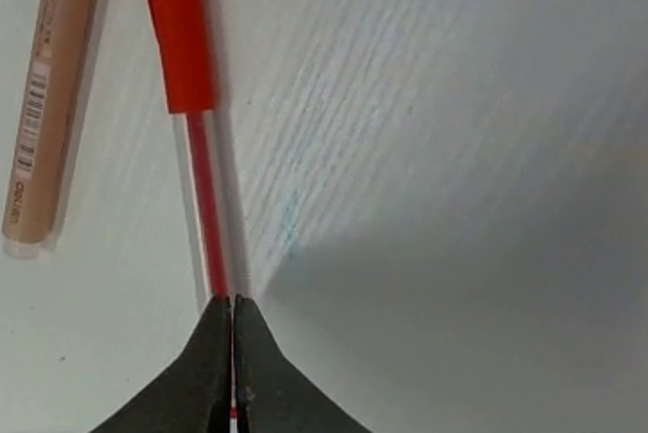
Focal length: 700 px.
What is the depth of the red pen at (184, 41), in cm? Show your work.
Physical size ≈ 1.1 cm
Endpoints: (161, 45), (208, 37)
Size in the image = √((208 - 161)² + (45 - 37)²) = 48 px
Depth = focal length · physical size / size in the image = 700 · 1.1 / 48 = 16.0 cm
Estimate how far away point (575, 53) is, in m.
0.125
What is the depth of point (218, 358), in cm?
10.9
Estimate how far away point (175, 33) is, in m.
0.151
